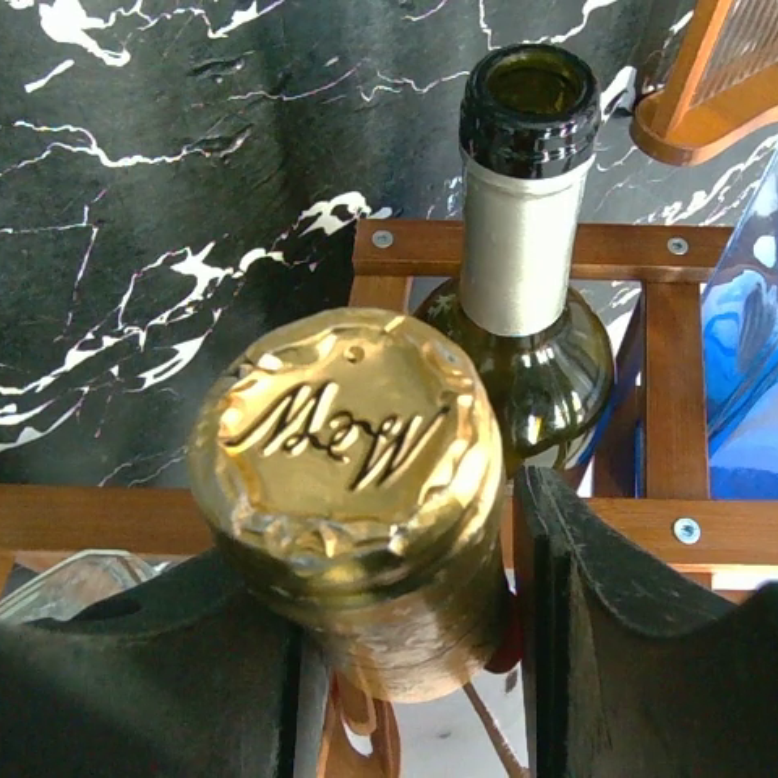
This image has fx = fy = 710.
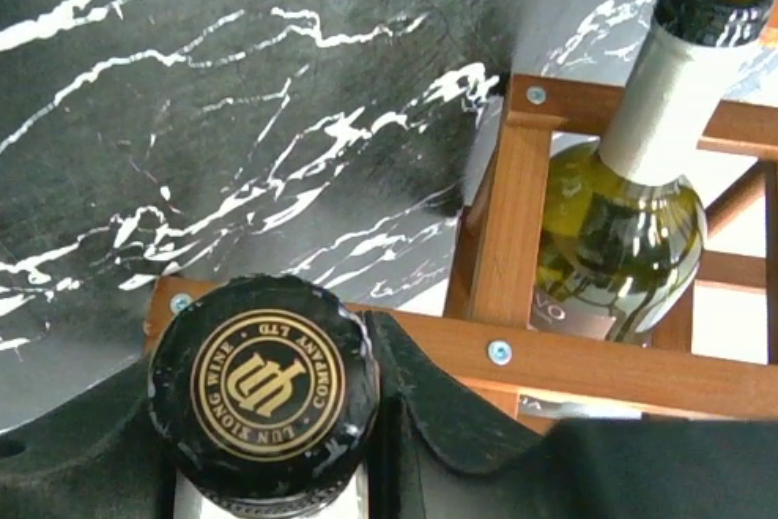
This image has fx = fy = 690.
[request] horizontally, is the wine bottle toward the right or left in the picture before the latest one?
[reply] right
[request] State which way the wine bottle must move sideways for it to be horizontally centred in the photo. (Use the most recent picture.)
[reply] right
